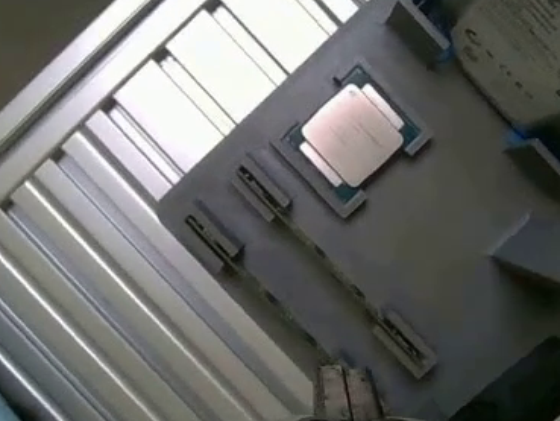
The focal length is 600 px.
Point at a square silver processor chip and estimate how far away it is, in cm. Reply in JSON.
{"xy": [352, 136], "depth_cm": 30.7}
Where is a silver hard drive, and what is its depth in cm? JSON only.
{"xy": [536, 29], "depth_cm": 22.6}
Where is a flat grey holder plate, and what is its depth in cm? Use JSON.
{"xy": [445, 257], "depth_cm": 32.2}
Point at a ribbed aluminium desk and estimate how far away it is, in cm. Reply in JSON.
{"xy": [187, 76], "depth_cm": 33.3}
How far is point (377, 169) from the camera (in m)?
0.321
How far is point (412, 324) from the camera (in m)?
0.324
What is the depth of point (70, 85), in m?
0.336
